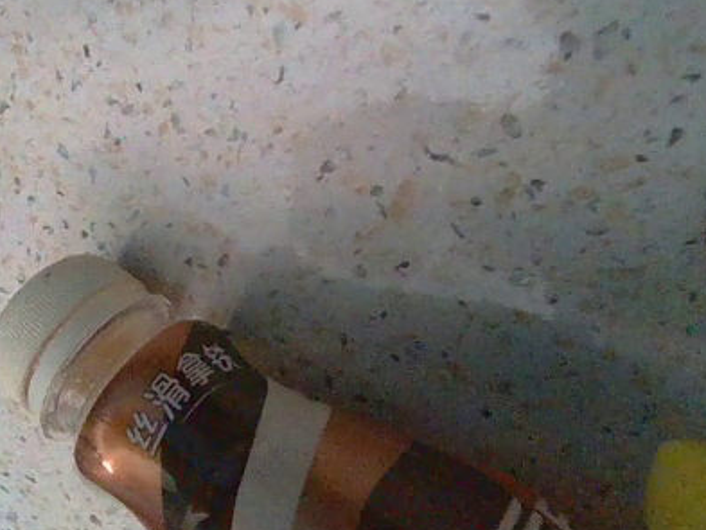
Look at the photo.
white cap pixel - <70, 326>
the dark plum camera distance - No dark plum visible
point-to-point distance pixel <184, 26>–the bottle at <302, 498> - 0.084 meters
